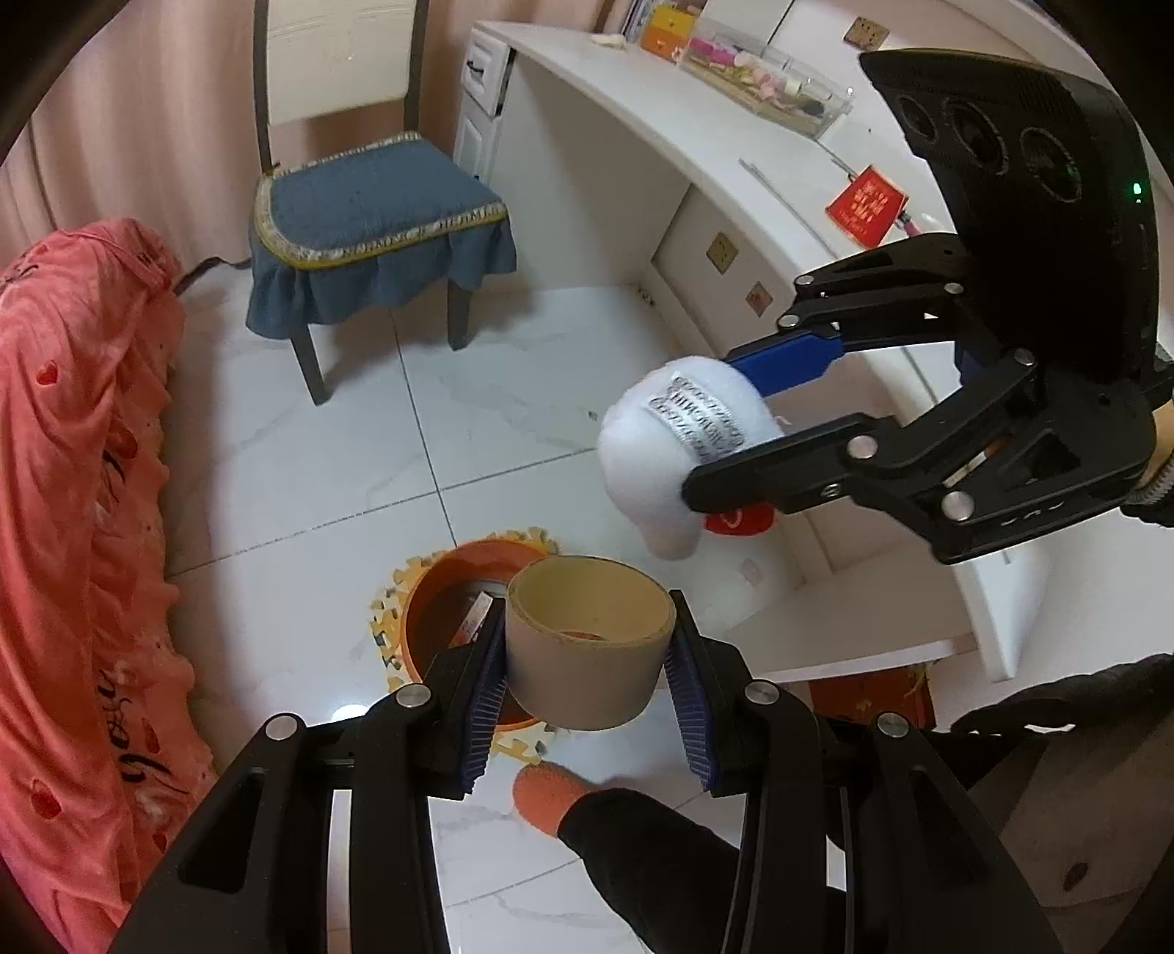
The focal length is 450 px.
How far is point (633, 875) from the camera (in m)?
0.40
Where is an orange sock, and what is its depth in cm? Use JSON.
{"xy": [548, 789], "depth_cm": 65.4}
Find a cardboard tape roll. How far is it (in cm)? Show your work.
Location: (588, 624)
Edge pixels: (506, 642), (668, 642)
Apparent span = 668 − 506 = 162 px
Physical span ≈ 3.4 cm
Depth = focal length × physical span / apparent span = 450 × 3.4 / 162 = 9.4 cm
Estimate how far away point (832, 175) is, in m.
0.47
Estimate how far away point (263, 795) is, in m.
0.04
